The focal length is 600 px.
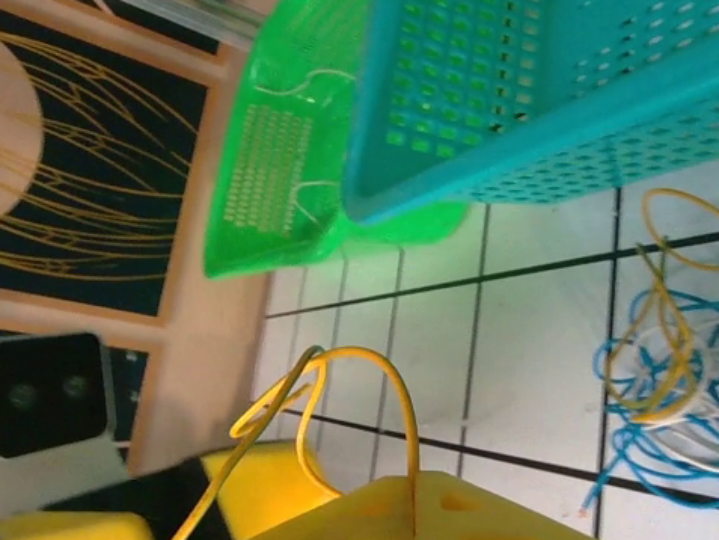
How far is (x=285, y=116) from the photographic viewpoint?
2.170ft

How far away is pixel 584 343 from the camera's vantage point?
27.3 cm

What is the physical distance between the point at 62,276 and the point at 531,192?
1.957 feet

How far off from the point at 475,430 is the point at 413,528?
27.0 centimetres

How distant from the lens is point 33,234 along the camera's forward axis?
0.69 m

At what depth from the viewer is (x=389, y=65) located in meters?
0.30

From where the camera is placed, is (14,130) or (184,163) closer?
(14,130)

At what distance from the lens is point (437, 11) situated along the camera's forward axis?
318 mm

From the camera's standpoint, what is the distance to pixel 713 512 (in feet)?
0.66

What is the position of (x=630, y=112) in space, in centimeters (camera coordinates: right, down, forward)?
(6.7, -3.9, 14.3)

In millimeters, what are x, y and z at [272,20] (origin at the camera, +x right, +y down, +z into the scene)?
(-83, -240, 586)

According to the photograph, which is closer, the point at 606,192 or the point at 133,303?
the point at 606,192

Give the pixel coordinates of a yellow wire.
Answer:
(371, 353)

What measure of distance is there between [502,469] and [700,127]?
0.636 ft

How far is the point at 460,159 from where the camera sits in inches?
8.11

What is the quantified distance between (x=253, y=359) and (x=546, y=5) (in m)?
0.57

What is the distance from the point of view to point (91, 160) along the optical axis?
72.5 centimetres

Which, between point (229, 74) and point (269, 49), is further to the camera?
point (229, 74)
